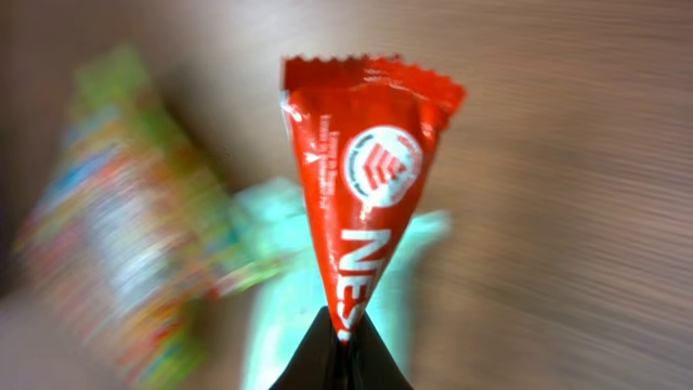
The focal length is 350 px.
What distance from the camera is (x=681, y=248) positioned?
137mm

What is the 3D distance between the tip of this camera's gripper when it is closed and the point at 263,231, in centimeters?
9.3

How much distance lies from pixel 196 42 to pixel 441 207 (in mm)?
159

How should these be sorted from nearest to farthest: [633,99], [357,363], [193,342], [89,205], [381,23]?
[357,363], [633,99], [381,23], [89,205], [193,342]

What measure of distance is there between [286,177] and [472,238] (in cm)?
10.0

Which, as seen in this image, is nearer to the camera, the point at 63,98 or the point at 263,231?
the point at 263,231

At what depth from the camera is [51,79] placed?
24.1 centimetres

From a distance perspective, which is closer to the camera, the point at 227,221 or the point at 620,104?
the point at 620,104

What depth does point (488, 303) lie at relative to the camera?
0.167 meters

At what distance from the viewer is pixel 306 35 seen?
0.172 m

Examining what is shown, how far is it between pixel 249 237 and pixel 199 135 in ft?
0.240

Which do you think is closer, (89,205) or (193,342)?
(89,205)

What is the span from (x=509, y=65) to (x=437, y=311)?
11.9cm

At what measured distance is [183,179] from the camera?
0.581 ft

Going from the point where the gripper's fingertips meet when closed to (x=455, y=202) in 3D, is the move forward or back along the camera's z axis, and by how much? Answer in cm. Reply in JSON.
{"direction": "forward", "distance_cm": 6.8}

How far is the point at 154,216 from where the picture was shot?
6.72 inches

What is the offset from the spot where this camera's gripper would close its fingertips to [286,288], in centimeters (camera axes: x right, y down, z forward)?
(-2.9, 1.3, 8.3)

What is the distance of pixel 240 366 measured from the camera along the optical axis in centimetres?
23.2

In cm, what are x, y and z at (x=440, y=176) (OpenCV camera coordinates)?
(4.5, -0.8, 16.3)

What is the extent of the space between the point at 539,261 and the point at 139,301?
0.200 meters

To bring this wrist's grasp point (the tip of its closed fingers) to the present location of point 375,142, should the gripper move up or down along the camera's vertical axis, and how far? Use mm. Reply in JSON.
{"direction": "up", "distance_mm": 45}

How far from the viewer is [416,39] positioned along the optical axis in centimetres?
15.5

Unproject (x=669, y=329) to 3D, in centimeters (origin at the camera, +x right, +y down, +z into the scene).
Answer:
(13.4, 5.6, 14.3)

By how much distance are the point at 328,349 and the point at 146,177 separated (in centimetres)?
14.6

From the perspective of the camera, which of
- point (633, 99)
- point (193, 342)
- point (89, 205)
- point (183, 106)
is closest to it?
point (633, 99)

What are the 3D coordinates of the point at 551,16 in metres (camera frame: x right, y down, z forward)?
(0.082, -0.069, 0.136)

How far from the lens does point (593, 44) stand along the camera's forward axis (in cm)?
13.4
